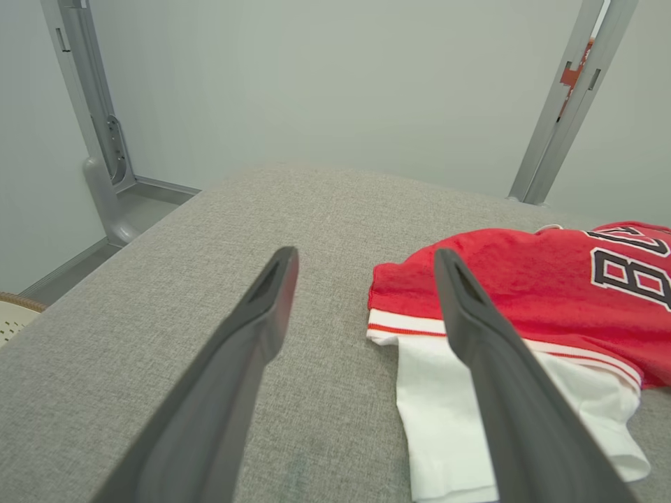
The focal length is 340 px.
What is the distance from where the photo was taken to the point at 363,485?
0.516 ft

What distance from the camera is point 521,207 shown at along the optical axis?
1.262 feet

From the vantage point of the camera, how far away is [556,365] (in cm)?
18.1

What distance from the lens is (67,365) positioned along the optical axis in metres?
0.204

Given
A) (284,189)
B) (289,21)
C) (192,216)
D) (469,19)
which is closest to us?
(192,216)

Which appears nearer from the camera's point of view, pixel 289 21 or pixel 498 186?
pixel 289 21

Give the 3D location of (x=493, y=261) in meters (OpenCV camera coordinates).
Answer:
(0.104, 0.007, 0.218)

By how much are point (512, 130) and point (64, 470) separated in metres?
0.730

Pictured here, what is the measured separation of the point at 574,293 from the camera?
216mm

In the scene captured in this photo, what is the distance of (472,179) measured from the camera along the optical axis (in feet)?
2.277

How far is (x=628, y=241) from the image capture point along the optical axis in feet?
0.715

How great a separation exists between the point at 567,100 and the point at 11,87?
88.5 cm

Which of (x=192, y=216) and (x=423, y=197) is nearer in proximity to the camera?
(x=192, y=216)

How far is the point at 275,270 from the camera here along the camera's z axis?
96 millimetres

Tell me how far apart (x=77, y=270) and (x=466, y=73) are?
82.7cm

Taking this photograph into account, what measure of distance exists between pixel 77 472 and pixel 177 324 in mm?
87

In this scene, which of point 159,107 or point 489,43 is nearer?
point 489,43

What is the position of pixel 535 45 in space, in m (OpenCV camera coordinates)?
(0.335, -0.347, 0.537)

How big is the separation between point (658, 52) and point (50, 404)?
2.740 ft

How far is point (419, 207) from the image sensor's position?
1.164ft

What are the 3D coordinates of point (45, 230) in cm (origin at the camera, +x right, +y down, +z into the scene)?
(-49.5, -3.7, 59.6)

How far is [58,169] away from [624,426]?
78.8cm

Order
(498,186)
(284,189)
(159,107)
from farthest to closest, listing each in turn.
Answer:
(159,107), (498,186), (284,189)
